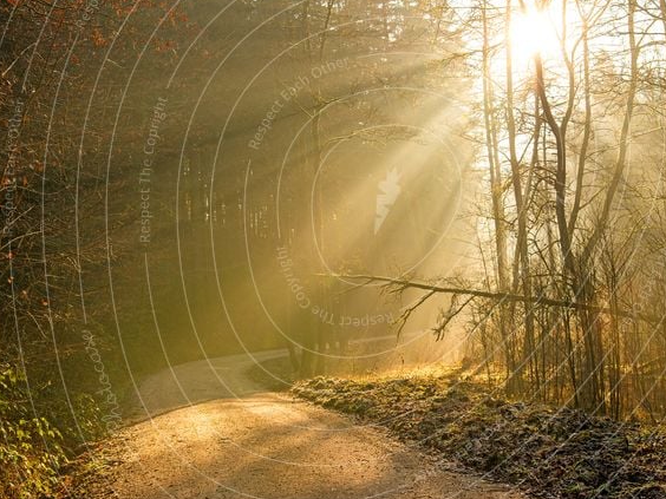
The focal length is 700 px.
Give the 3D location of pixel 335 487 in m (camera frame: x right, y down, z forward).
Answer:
(0.03, 2.22, 6.56)

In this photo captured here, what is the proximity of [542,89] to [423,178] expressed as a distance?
12.3 metres

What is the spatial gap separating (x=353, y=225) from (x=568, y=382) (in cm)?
1548

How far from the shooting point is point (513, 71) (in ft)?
43.0

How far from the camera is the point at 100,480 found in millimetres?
7365

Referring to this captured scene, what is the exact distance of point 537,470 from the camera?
249 inches

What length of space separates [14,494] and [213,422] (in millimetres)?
3997

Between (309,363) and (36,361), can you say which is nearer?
(36,361)

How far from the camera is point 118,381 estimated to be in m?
17.7

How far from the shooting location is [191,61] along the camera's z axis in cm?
1863

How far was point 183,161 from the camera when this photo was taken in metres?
23.7

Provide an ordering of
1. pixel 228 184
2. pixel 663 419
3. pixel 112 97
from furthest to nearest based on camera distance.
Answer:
pixel 228 184 > pixel 112 97 > pixel 663 419

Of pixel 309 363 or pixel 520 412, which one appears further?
pixel 309 363

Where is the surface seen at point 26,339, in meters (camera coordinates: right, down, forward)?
(-3.96, 1.16, 9.42)

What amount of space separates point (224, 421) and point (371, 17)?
36.5 ft

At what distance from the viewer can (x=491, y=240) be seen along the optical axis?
39.2 ft

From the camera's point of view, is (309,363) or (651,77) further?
(309,363)

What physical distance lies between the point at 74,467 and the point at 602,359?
6.16 meters

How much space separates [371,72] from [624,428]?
488 inches

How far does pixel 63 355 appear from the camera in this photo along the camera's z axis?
10.8 m

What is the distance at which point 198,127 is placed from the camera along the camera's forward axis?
2140cm

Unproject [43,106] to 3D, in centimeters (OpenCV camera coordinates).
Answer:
(-372, -184, 925)

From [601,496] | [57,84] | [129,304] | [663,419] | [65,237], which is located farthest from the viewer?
[129,304]
